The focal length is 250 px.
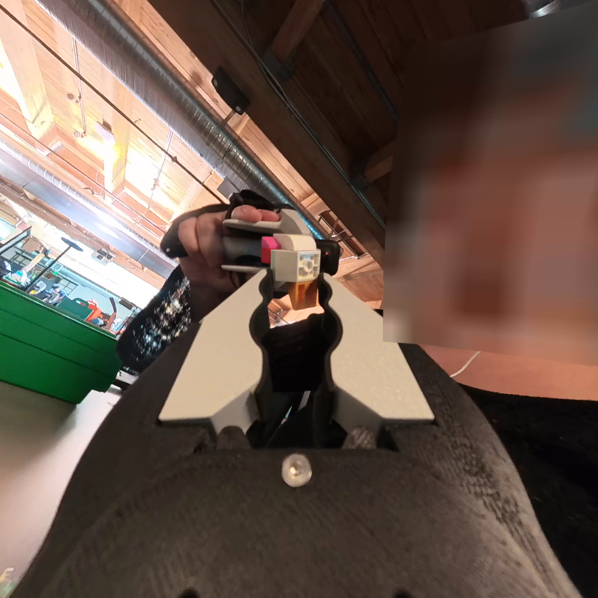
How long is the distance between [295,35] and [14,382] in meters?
2.57

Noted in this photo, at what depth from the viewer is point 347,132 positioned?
255.7 cm

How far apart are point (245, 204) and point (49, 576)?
207 millimetres

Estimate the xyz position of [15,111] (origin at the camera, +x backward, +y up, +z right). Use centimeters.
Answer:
(-436.0, 326.1, -493.4)

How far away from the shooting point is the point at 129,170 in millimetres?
4729

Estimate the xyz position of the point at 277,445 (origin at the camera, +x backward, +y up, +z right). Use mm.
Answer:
(-287, -167, -25)

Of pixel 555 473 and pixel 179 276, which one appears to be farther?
pixel 179 276

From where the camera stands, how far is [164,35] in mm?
2494

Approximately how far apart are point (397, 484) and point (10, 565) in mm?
200

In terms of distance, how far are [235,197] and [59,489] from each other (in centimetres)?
26.0

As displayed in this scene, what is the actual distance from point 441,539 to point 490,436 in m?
0.03

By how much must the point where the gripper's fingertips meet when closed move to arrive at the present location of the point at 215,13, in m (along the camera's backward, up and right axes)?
(-1.725, 2.121, -0.628)

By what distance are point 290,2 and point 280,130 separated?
0.84 metres

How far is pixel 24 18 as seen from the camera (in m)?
2.92

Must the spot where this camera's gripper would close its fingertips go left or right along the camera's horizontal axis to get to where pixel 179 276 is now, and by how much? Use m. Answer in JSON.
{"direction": "left", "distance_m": 0.125}

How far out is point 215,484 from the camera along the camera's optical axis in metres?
0.05

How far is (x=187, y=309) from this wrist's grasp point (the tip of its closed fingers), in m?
0.16

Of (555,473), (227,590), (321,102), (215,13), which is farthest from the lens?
(321,102)

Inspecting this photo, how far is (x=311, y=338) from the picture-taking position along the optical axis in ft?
1.32

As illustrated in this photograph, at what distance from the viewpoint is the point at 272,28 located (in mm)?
2104

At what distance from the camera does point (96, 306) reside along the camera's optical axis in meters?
4.07

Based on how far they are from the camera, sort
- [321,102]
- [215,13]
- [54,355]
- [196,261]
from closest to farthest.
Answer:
[196,261] → [54,355] → [215,13] → [321,102]

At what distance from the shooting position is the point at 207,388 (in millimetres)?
70

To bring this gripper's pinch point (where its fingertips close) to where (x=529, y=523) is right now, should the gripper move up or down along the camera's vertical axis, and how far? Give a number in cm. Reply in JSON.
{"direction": "down", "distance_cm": 5.7}

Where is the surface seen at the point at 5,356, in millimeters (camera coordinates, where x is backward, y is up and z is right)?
(-324, -74, -378)

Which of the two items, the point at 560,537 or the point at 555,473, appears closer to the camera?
the point at 560,537

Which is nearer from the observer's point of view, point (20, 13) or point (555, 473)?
point (555, 473)
